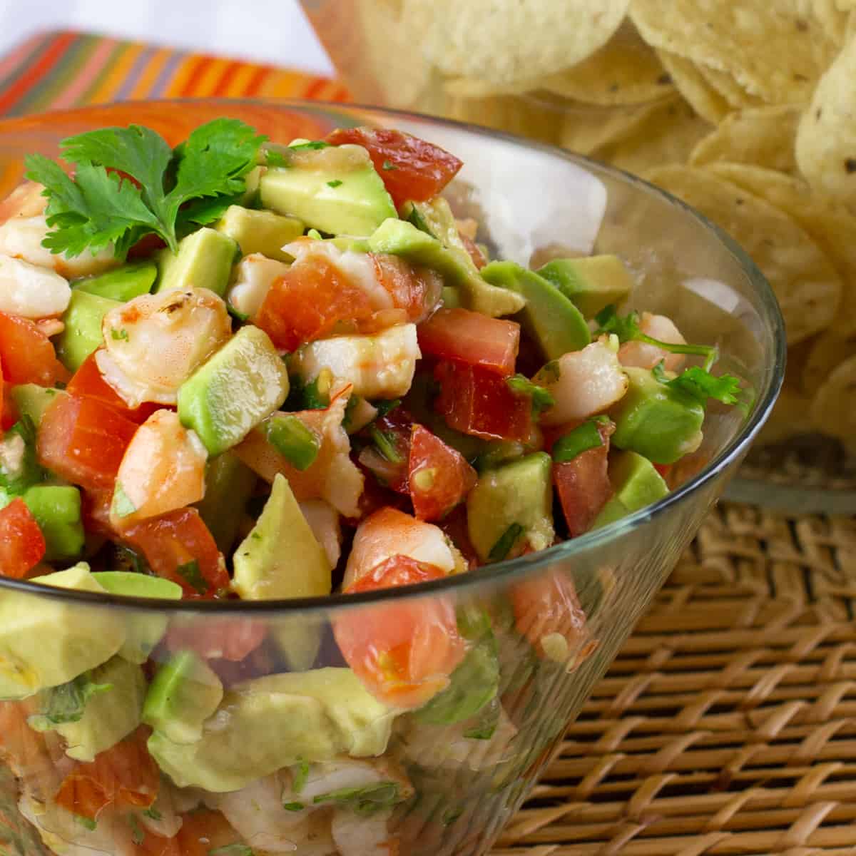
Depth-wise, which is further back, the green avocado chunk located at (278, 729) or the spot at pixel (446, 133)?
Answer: the spot at pixel (446, 133)
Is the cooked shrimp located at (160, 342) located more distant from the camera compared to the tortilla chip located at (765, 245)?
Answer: no
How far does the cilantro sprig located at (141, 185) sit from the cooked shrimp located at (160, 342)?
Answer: roughly 0.049 m
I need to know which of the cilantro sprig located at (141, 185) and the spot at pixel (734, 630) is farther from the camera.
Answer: the spot at pixel (734, 630)
